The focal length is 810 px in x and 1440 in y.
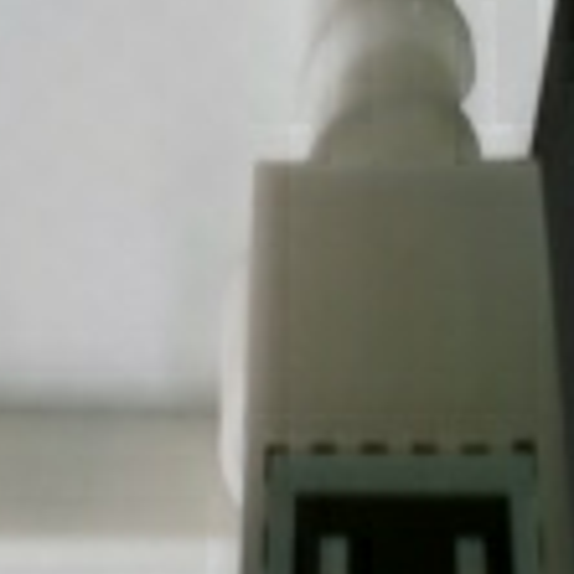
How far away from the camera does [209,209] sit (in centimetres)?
19.6

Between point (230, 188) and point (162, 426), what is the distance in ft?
0.138

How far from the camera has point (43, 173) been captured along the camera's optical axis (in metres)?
0.190

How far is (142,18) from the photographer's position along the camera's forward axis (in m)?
0.178

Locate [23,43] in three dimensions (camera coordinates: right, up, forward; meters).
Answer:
(-0.056, 0.029, 0.179)

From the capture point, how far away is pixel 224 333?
202 mm

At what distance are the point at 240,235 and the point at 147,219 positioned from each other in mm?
22

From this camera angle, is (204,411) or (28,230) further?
(204,411)

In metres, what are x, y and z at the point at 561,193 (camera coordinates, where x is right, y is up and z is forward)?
(0.069, 0.013, 0.202)

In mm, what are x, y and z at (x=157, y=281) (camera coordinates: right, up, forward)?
(-32, 1, 203)

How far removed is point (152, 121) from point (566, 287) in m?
0.109

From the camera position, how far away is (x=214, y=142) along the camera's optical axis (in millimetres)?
190

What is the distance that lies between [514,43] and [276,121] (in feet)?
0.190

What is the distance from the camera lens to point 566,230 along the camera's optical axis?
0.206 meters

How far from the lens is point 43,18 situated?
177mm

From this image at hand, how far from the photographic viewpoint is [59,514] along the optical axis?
19.8cm

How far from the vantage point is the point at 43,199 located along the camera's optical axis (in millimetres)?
193

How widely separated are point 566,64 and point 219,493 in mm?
101

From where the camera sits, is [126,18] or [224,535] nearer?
[126,18]

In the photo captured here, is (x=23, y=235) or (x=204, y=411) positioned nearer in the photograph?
(x=23, y=235)

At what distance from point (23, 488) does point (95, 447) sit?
0.018m
